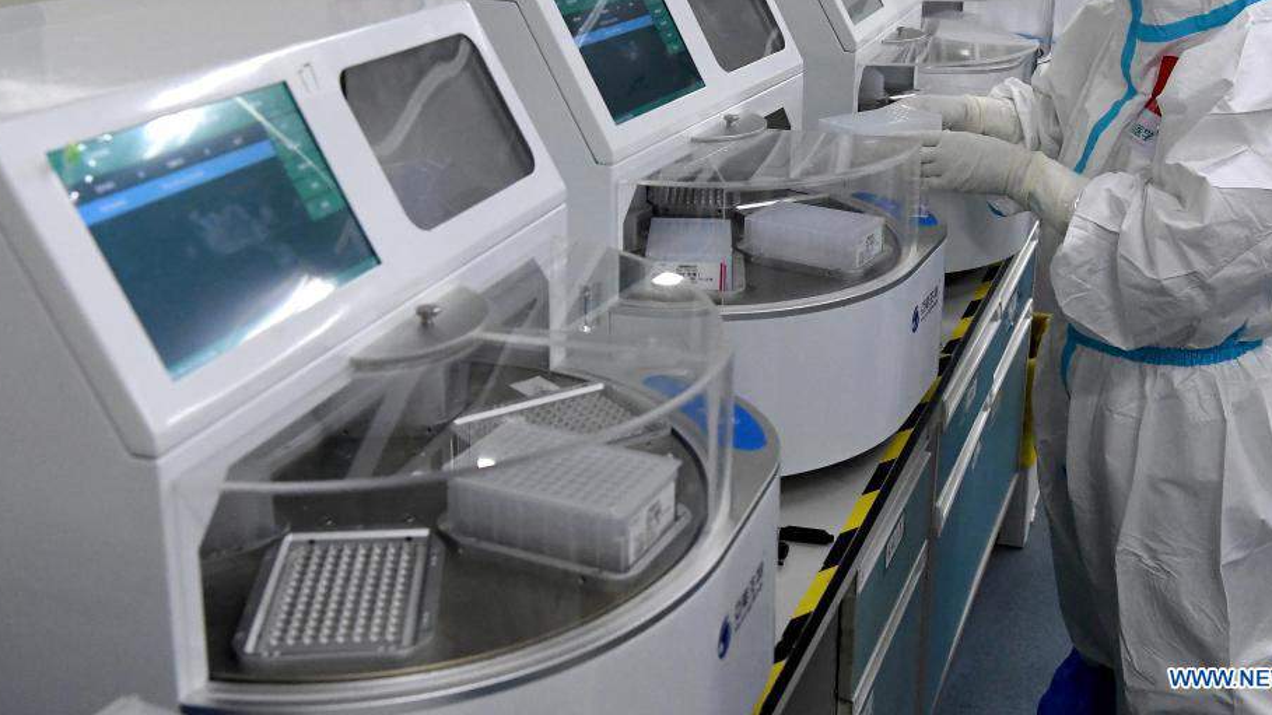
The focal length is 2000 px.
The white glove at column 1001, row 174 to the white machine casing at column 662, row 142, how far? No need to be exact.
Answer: The vector from the white glove at column 1001, row 174 to the white machine casing at column 662, row 142 has a length of 2 feet.
